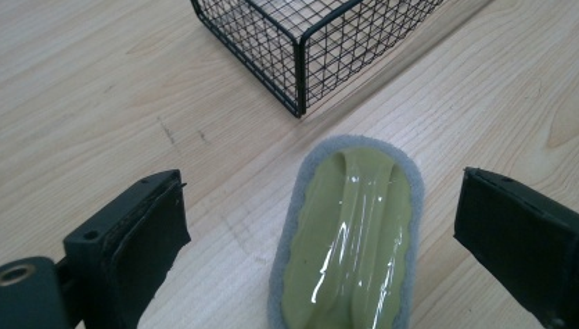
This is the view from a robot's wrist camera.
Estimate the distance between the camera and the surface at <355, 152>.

17.3 cm

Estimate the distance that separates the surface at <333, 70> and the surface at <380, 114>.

5.5 cm

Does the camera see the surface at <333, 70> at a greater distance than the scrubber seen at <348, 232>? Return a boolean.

true

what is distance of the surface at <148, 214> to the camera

7.3 cm

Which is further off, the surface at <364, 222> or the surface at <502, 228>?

the surface at <364, 222>

